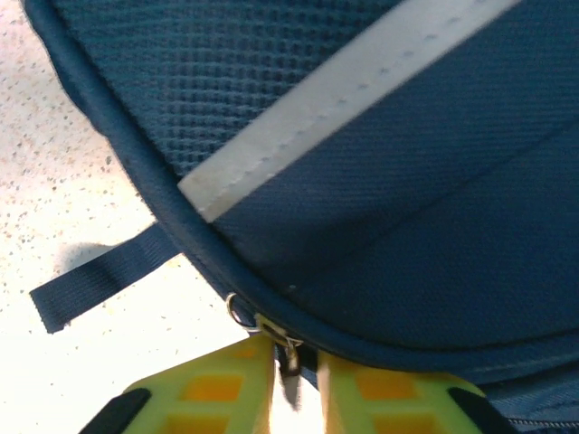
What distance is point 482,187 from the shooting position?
6.5 centimetres

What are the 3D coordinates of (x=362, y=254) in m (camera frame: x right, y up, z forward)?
(0.014, -0.006, 0.067)

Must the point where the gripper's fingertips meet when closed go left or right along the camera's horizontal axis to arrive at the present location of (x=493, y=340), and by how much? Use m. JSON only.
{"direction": "right", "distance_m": 0.036}

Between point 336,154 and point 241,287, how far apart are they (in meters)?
0.030

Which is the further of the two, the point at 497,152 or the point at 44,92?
the point at 44,92

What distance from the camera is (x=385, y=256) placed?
6.6cm

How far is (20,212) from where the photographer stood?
227 mm

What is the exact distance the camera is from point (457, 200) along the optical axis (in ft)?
0.212

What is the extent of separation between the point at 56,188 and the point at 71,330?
0.090 m

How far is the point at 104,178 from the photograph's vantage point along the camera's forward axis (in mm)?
219

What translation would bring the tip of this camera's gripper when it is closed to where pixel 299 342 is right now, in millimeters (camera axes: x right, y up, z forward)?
(1, 9, -17)

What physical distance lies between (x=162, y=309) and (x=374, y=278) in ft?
0.580

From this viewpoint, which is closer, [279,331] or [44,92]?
[279,331]

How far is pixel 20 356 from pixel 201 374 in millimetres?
225

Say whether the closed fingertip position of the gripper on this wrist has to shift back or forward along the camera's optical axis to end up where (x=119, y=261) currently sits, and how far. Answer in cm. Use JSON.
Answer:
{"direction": "forward", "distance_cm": 11.9}

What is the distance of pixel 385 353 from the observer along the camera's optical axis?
6.5cm

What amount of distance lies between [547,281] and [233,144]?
0.061 m

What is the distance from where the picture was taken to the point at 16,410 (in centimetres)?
22.3

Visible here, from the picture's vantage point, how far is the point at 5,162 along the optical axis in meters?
0.229

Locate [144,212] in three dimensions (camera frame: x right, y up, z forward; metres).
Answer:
(-0.089, 0.005, 0.214)

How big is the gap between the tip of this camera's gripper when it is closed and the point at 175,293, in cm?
13.7

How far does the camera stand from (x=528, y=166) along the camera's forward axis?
6.4cm

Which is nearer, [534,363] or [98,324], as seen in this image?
[534,363]

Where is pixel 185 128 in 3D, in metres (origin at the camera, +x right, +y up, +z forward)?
(-0.018, 0.016, 0.062)

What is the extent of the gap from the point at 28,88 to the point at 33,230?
0.093 metres
